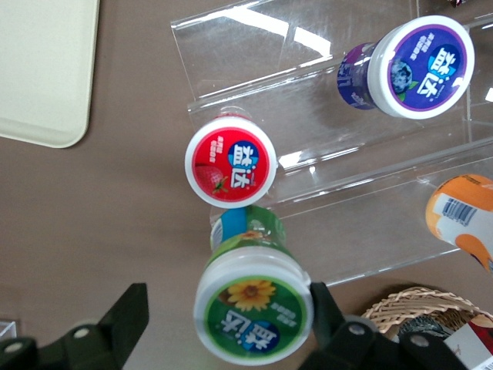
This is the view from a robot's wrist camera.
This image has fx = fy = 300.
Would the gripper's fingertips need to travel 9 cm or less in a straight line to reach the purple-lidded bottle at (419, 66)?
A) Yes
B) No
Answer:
B) No
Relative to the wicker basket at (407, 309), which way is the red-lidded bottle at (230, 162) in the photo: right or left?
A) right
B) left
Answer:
B) left
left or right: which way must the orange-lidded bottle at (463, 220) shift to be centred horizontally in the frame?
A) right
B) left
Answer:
B) left
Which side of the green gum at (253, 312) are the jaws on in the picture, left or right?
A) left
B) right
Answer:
A) left
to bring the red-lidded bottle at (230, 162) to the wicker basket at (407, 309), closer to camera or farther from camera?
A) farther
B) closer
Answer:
A) farther
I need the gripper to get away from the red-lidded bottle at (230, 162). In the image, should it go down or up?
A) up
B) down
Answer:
B) down
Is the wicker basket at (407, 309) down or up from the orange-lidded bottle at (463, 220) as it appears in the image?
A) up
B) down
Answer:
B) down
